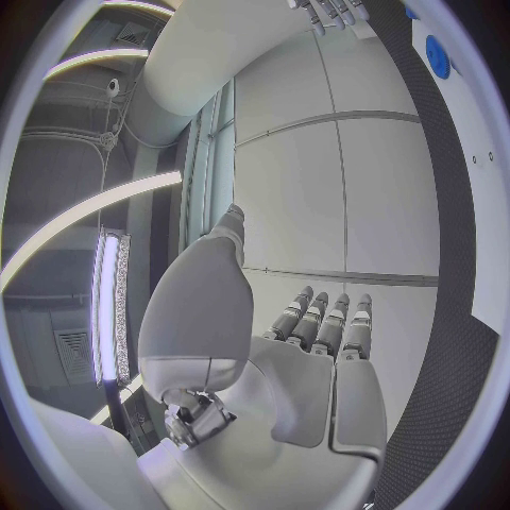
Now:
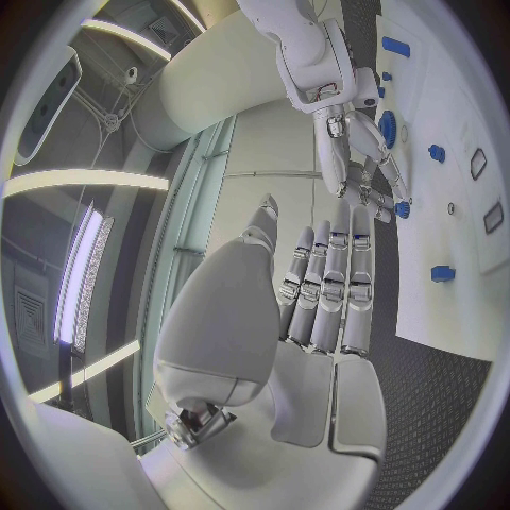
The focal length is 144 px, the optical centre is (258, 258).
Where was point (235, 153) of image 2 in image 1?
[241, 120]
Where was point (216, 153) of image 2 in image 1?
[221, 126]
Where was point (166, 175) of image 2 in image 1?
[176, 168]
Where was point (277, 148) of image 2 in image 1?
[287, 98]
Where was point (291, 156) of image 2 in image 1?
[304, 103]
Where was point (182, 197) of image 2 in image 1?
[197, 182]
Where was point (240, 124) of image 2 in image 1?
[240, 87]
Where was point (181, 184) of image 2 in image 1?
[193, 171]
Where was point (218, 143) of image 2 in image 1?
[221, 116]
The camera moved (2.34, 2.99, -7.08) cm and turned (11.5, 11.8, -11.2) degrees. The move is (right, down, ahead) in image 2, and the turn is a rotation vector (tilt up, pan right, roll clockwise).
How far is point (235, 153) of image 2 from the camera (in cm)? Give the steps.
Match in image 1: (241, 120)
Lens distortion: too large to triangulate
Depth by eye ≈ 136.9 cm
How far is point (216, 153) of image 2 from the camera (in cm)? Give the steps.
Match in image 1: (221, 126)
Lens distortion: too large to triangulate
Depth by eye ≈ 190.7 cm
